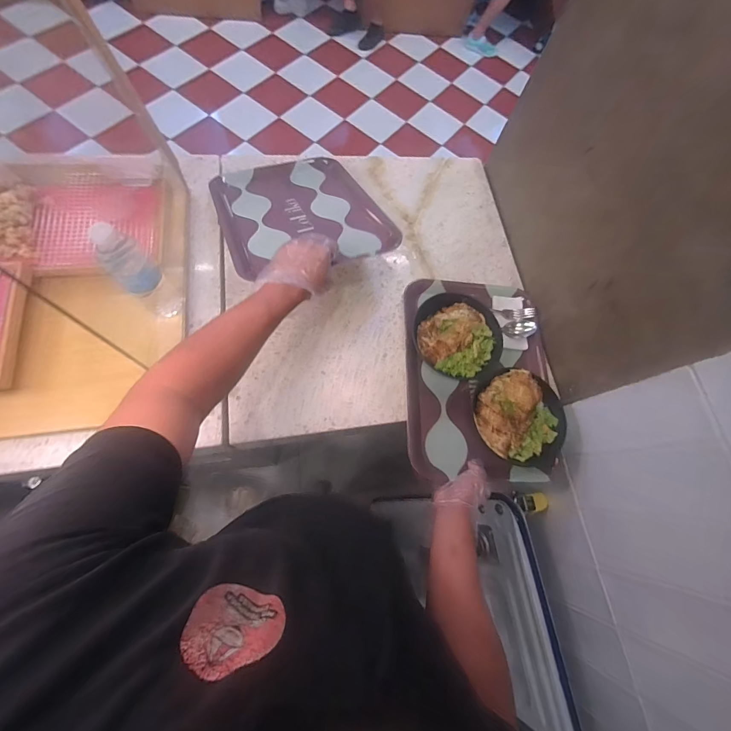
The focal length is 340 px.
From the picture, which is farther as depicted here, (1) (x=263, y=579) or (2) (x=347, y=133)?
(2) (x=347, y=133)

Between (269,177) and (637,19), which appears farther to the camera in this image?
(269,177)

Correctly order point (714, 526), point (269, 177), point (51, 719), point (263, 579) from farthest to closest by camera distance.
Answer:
point (269, 177) > point (714, 526) > point (263, 579) > point (51, 719)

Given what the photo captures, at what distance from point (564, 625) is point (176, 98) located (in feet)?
10.288

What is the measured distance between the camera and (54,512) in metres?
0.238

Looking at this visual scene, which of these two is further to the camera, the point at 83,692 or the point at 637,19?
the point at 637,19

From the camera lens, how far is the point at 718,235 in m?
0.442

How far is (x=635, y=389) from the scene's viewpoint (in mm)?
563

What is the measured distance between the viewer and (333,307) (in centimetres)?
73.7

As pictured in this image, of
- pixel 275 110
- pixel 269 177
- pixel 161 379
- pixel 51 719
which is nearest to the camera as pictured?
pixel 51 719

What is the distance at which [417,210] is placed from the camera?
2.818ft

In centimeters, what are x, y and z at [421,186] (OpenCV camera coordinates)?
(14.6, -46.6, 88.9)

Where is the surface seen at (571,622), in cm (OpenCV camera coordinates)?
(45.0, 56.2, 74.5)

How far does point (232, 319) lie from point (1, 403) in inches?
17.99

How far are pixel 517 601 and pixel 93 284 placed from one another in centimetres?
106.2

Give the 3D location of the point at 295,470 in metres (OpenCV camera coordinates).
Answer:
(-0.309, 0.464, 1.512)

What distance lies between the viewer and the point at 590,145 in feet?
2.029

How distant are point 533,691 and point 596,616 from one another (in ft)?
0.669

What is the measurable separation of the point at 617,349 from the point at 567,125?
0.449 meters

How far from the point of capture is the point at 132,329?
2.157 feet

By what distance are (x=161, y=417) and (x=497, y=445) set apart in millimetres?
528

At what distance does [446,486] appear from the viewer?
24.03 inches

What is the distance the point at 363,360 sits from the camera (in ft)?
2.326
